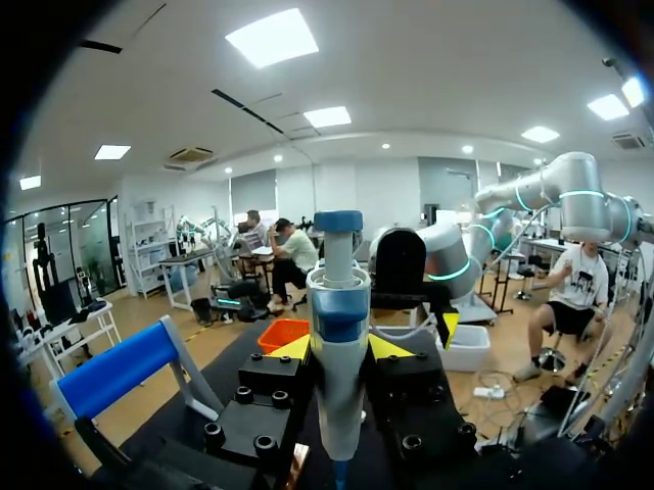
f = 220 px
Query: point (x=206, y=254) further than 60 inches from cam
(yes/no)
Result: yes
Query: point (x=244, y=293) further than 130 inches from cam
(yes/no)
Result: no
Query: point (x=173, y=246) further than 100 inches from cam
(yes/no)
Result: yes
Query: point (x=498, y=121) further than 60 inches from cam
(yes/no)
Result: yes
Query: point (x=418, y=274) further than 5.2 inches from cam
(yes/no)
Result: yes
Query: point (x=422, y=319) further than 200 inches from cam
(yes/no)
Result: no
